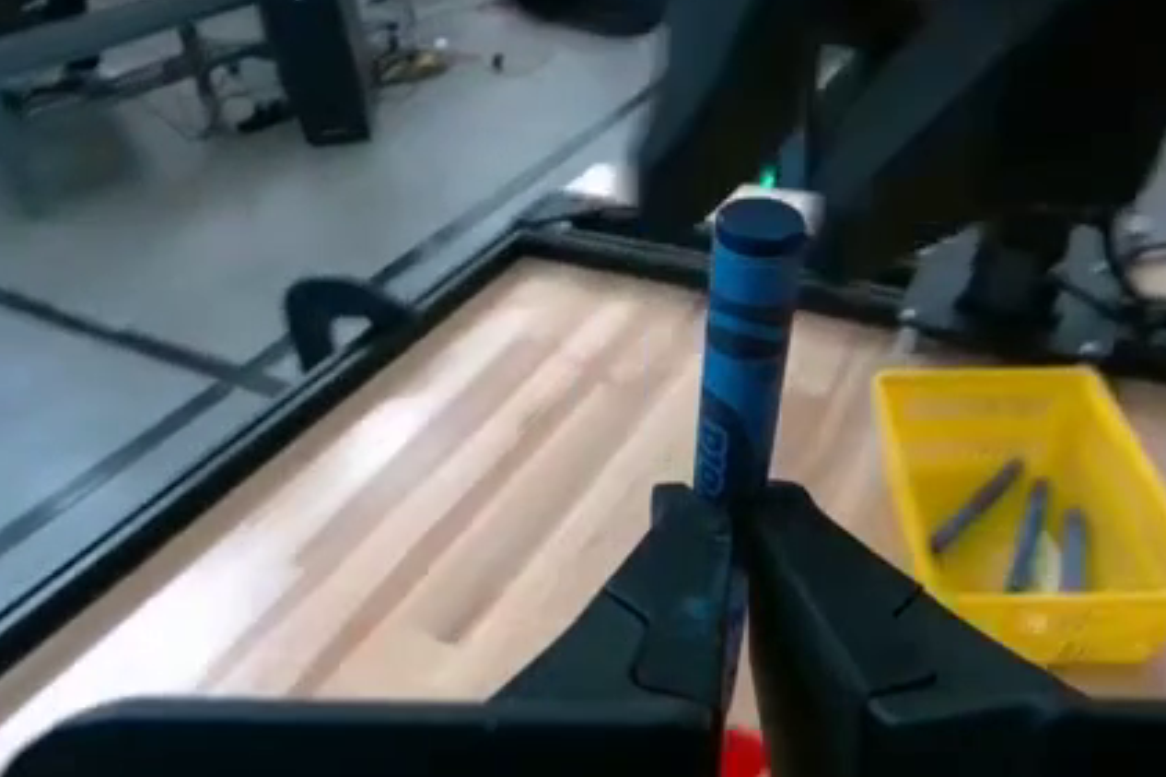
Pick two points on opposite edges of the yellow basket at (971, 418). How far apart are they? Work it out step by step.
Physical span ≈ 15.7 cm
Edge pixels: (948, 372), (1118, 661)
Span in pixels = √((1118 − 948)² + (661 − 372)²) = 335 px
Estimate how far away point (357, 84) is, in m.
3.480
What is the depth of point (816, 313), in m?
0.627
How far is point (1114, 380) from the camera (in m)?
0.545
